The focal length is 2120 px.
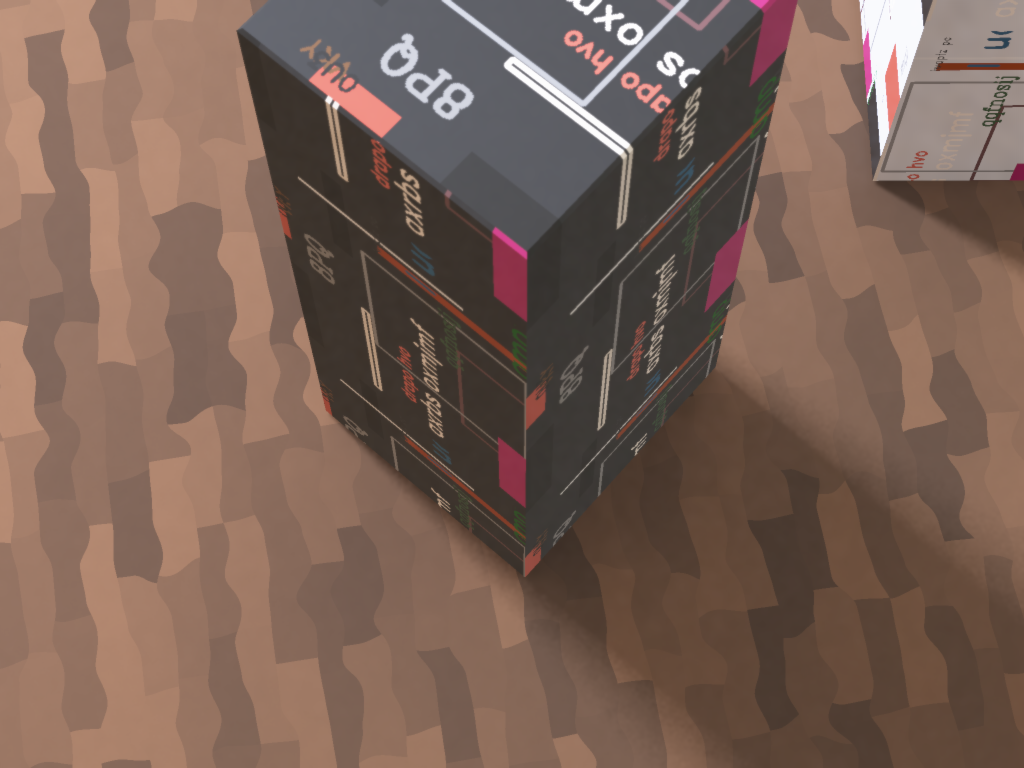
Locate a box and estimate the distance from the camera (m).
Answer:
[514,227], 0.361 m

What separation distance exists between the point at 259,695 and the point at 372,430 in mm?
71

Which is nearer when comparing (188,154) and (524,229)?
(524,229)

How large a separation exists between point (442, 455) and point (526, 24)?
149 mm

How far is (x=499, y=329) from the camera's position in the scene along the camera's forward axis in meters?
0.398

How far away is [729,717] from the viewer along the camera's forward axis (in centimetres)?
52.0

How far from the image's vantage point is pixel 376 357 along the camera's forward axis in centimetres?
47.5

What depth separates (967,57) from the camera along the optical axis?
51.4 centimetres

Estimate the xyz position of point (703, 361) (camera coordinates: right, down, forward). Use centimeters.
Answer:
(4.9, -0.6, 53.6)

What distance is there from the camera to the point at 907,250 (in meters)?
0.567

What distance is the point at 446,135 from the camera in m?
0.367

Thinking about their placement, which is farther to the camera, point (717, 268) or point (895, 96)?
point (895, 96)

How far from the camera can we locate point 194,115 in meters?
0.583

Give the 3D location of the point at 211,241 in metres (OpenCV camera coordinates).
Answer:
(-0.081, -0.038, 0.569)

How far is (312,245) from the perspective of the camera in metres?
0.444

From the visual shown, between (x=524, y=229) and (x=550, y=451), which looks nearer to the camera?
(x=524, y=229)

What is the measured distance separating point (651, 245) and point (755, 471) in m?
0.138

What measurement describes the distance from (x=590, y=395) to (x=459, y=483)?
0.059m
